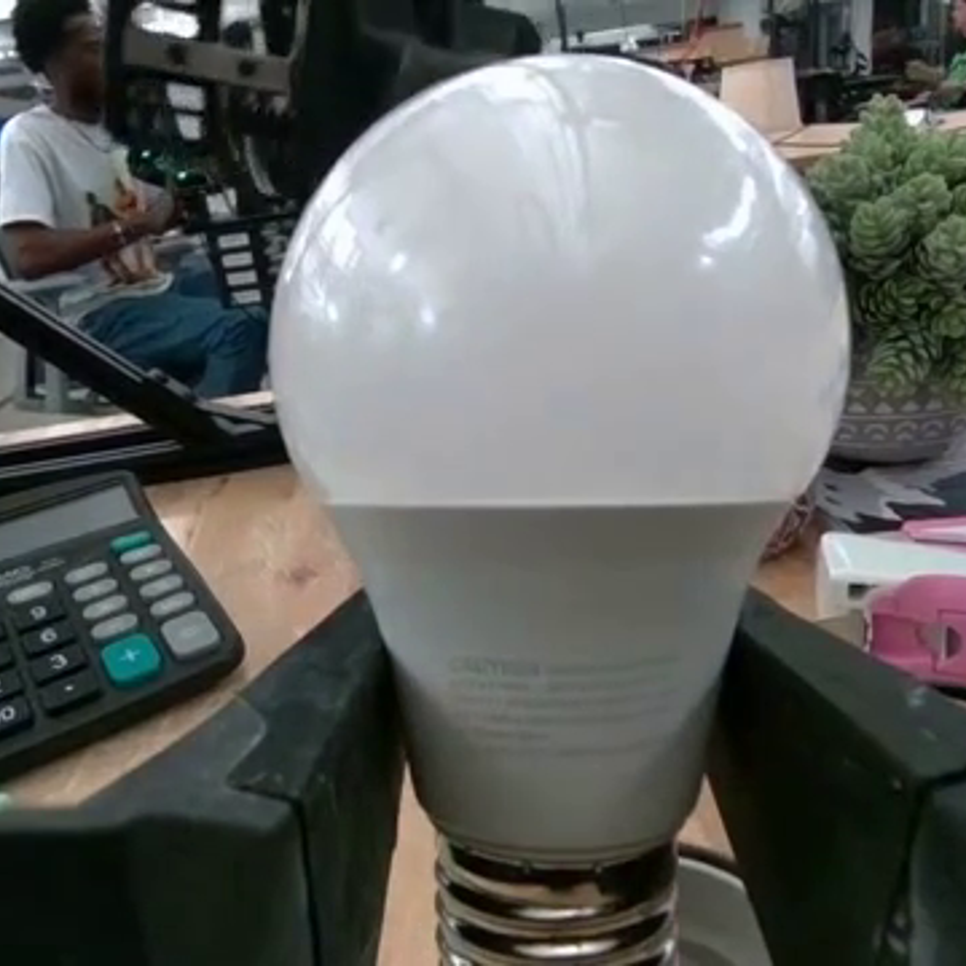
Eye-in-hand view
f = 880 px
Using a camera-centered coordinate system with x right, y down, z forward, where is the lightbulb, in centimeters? (0.8, -1.0, 7.0)
